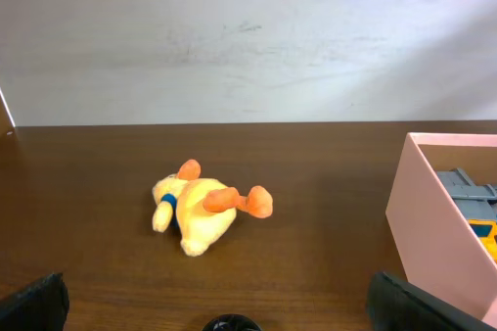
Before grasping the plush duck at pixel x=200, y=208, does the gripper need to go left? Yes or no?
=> yes
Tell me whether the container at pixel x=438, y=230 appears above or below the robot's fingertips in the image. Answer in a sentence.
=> In the image, the container at pixel x=438, y=230 is above the robot's fingertips.
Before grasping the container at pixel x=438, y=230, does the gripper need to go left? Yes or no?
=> no
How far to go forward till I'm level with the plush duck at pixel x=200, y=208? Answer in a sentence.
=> In the pointing direction, the distance still to close between the jaws and the plush duck at pixel x=200, y=208 is 203 mm.
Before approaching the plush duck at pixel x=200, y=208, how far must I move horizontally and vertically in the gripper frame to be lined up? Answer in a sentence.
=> The in-plane displacement from the gripper axis to the plush duck at pixel x=200, y=208 amounts to 19 mm to the left and 97 mm down.
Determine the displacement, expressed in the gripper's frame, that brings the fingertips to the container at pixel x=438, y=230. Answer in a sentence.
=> The fingertips will meet the container at pixel x=438, y=230 after a gripper-frame move of 166 mm to the right, 68 mm down and 125 mm forward.
